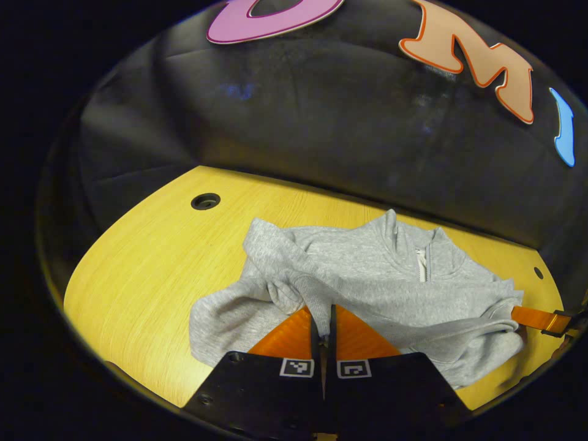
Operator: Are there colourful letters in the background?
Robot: Yes, at the top.
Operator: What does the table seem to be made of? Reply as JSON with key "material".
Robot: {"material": "wood"}
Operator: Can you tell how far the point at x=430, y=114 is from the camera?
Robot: roughly 20.3 cm
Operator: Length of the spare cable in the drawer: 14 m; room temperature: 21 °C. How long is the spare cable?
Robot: The spare cable is 14 m long.
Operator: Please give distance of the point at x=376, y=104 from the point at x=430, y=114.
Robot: roughly 8.7 cm
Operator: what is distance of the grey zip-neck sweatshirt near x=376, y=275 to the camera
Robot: roughly 20.4 cm
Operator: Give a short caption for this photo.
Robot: Robot gripper handling a grey garment
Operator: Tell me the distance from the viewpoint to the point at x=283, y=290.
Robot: roughly 16.3 cm
